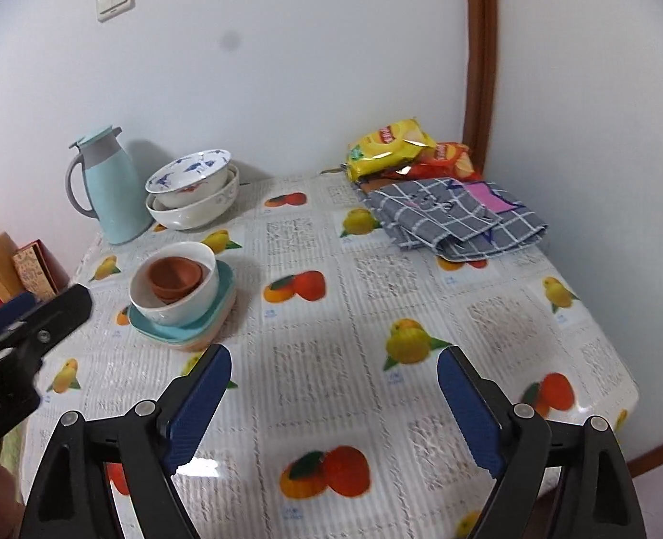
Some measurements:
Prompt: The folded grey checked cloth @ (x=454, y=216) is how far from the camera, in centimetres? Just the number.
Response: 44.7

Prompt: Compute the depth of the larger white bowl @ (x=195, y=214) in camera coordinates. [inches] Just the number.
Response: 18.4

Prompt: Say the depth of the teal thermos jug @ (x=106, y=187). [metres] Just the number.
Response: 0.434

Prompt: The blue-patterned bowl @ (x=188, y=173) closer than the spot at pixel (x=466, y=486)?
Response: No.

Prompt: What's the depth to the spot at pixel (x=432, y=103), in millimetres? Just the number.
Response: 618

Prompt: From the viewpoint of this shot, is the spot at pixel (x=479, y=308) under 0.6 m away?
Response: Yes.

